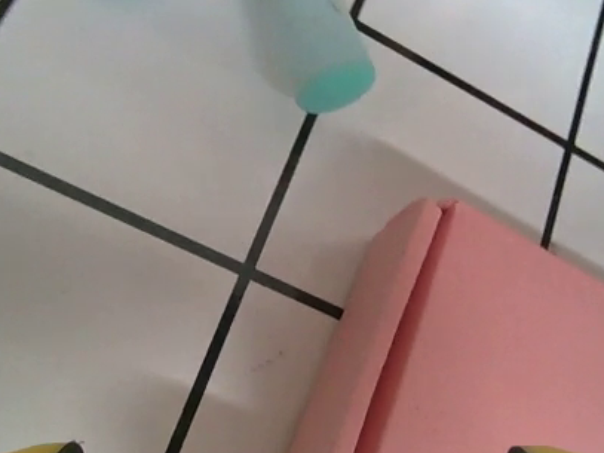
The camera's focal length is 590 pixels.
Measured from the camera, the closer of the spot at (466, 367) and the spot at (490, 25) is the spot at (466, 367).
By my estimate, the spot at (417, 226) is 17.0 cm from the camera.
The range from the camera to the spot at (224, 361) is 17.4 cm.
The camera is separated from the spot at (143, 201) by 17.7 cm.
The camera is separated from the spot at (193, 300) by 17.5 cm.
The camera sees the spot at (45, 149) at a depth of 17.1 cm.
